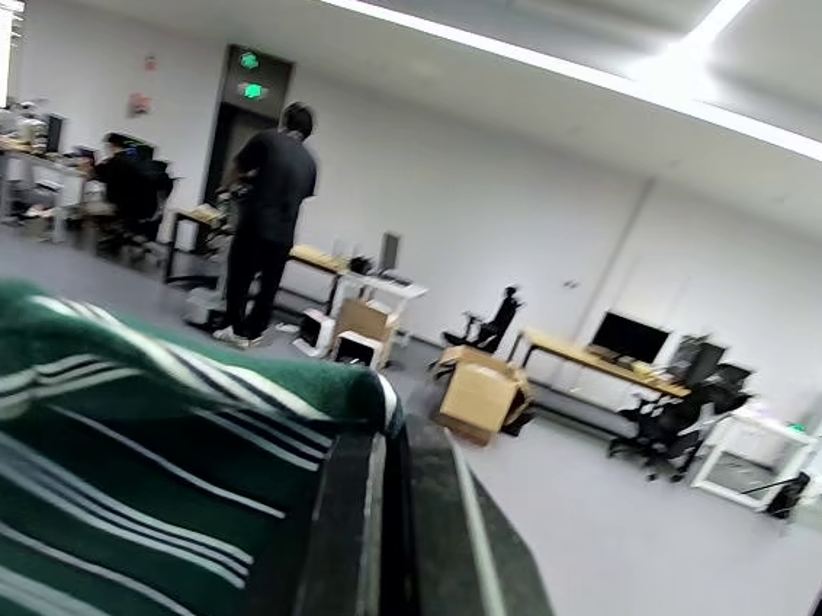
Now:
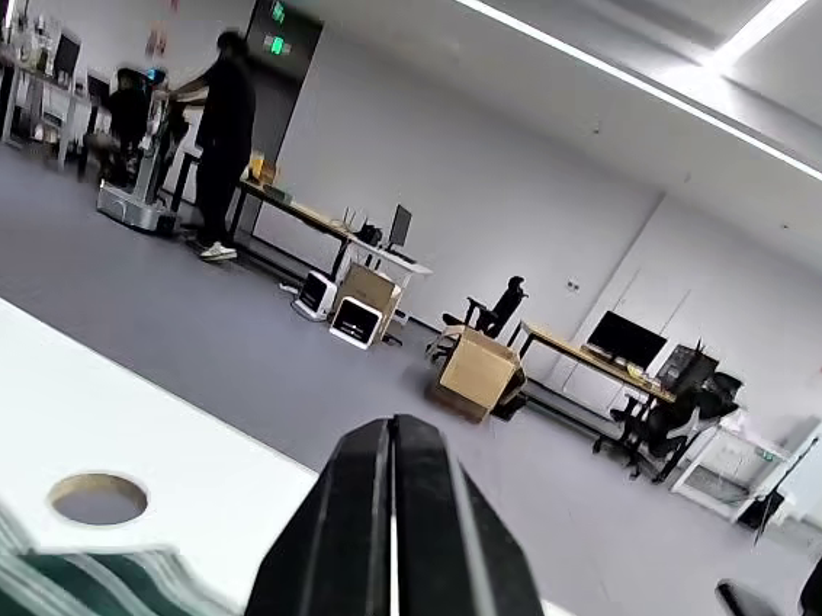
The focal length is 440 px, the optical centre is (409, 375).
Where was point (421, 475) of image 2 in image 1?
on the gripper
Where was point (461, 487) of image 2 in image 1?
on the gripper
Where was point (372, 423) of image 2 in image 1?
on the gripper
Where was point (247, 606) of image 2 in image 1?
on the gripper
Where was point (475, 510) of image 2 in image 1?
on the gripper
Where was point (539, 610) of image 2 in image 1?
on the gripper
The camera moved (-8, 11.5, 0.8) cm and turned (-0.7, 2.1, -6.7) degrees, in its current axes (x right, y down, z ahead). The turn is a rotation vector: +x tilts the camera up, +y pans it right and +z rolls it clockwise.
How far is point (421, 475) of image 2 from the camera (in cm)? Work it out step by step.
In image 1: it moves with the camera, so can't triangulate
Depth ≈ 7.0 cm
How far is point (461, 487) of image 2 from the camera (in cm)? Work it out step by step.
In image 1: it moves with the camera, so can't triangulate
Depth ≈ 6.8 cm
